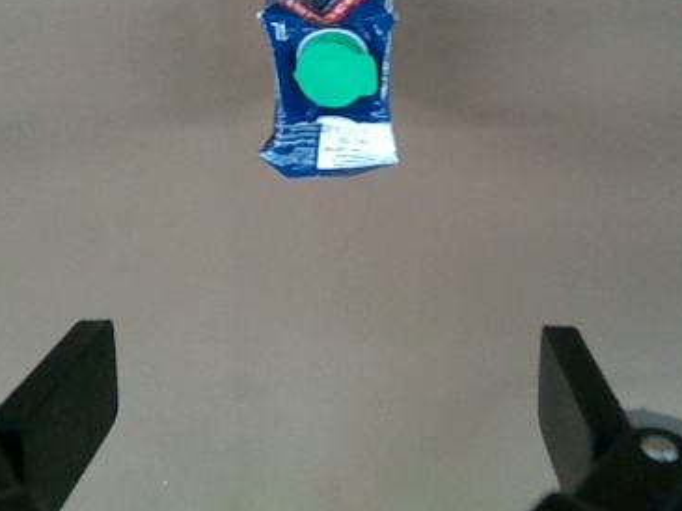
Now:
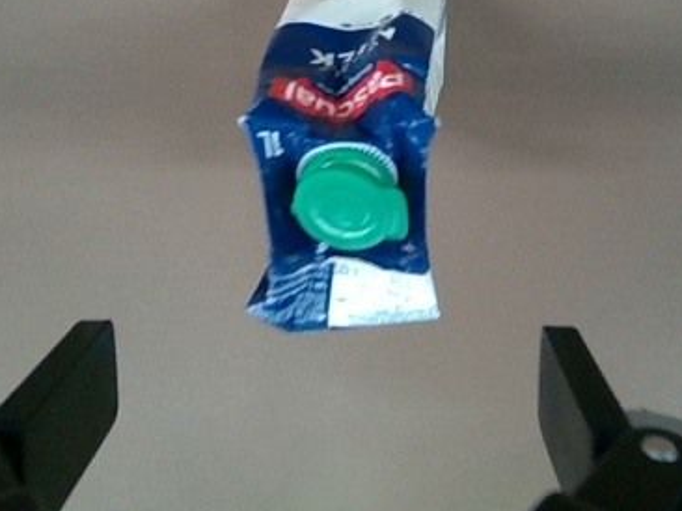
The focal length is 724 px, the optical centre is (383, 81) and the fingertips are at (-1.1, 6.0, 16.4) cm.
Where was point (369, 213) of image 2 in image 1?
[348, 75]
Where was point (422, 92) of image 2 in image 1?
[383, 1]
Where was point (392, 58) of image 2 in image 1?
out of view
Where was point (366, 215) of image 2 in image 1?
[346, 77]
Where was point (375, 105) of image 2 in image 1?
[351, 8]
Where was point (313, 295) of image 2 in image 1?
[306, 148]
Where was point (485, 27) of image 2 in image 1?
[424, 5]
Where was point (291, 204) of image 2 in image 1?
[294, 72]
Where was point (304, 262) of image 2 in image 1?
[301, 119]
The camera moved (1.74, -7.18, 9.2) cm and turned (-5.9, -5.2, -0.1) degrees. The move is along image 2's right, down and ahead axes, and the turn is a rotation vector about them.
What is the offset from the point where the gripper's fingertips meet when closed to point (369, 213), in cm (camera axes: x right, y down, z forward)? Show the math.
Match in image 1: (348, 75)
Lens distortion: small
With the camera's turn undone = (348, 75) rotated by (5.9, 5.2, 0.1) degrees = (414, 0)
Shift in y = 0 - 213 = -213 px
Pixels from centre = 0 - 81 = -81 px
Depth = (focal length * move down - pixels from centre * move ahead) / shift = (724 * (-7.18) - (-81) * 9.2) / (-213) = (-5198.32 - (-745.2)) / (-213) = -4453.12 / (-213) = 20.9 cm
Right of the camera = (x - centre x) * depth / focal length = (369 - 383) * 20.9 / 724 = -0.4 cm
Down from the camera = (y - centre y) * depth / focal length = (213 - 81) * 20.9 / 724 = 3.8 cm
Offset = (right, down, depth) - fingertips = (-0.4, 3.8, 20.9) - (-1.1, 6.0, 16.4) = (0.7, -2.2, 4.5) cm
Between the fingers? no
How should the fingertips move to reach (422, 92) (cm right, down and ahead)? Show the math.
Match in image 1: (383, 1)
Lens distortion: small
With the camera's turn undone = (383, 1) rotated by (5.9, 5.2, 0.1) degrees = (450, -76)
Shift in y = -76 - 92 = -168 px
Pixels from centre = -76 - 81 = -157 px
Depth = (focal length * move down - pixels from centre * move ahead) / shift = (724 * (-7.18) - (-157) * 9.2) / (-168) = (-5198.32 - (-1444.4)) / (-168) = -3753.92 / (-168) = 22.3 cm
Right of the camera = (x - centre x) * depth / focal length = (422 - 383) * 22.3 / 724 = 1.2 cm
Down from the camera = (y - centre y) * depth / focal length = (92 - 81) * 22.3 / 724 = 0.3 cm
Offset = (right, down, depth) - fingertips = (1.2, 0.3, 22.3) - (-1.1, 6.0, 16.4) = (2.3, -5.7, 5.9) cm
Between the fingers? no
